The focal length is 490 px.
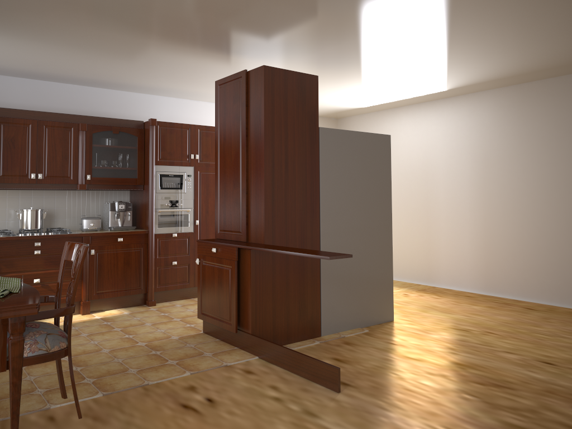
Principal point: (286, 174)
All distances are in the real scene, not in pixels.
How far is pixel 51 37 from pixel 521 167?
195 inches

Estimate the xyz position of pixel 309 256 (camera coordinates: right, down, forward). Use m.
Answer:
(0.15, 0.51, 3.06)

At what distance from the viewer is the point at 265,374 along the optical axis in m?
3.24

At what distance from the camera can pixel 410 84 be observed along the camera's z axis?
562 cm

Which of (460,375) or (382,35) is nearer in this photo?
(460,375)

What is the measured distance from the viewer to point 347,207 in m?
4.34

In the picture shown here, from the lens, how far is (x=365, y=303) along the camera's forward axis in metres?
4.42

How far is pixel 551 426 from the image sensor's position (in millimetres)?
2481

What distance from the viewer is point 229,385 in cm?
306

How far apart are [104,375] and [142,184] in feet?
8.59

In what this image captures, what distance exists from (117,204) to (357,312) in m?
2.84

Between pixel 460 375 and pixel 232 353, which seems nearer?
pixel 460 375

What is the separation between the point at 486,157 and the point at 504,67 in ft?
4.40

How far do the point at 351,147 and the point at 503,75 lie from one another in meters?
2.09

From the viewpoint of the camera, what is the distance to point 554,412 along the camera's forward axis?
264cm

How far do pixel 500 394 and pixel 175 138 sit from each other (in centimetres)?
410

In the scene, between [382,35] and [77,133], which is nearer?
[382,35]

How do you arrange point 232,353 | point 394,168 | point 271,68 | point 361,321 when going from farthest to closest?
point 394,168 > point 361,321 > point 271,68 > point 232,353

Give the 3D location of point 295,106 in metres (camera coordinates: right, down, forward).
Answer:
(0.08, -0.55, 4.03)

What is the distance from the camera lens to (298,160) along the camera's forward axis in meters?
4.02

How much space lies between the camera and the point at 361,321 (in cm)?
439

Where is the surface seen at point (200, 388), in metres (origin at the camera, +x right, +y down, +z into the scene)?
(-0.52, 1.30, 3.01)

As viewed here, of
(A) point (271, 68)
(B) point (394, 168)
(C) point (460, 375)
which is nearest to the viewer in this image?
(C) point (460, 375)
